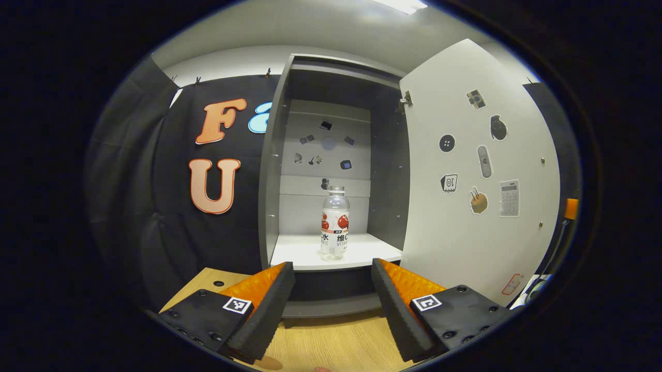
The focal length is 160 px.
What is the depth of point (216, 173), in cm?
66.0
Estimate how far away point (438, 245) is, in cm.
26.9
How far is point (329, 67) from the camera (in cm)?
36.7
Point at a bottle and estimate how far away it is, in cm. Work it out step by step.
Location: (336, 203)
Edge pixels: (322, 223), (348, 224)
Size in pixels = √((348 - 322)² + (224 - 223)²) = 26 px
True size ≈ 6.0 cm
Depth = focal length × true size / size in pixels = 160 × 6.0 / 26 = 36.9 cm
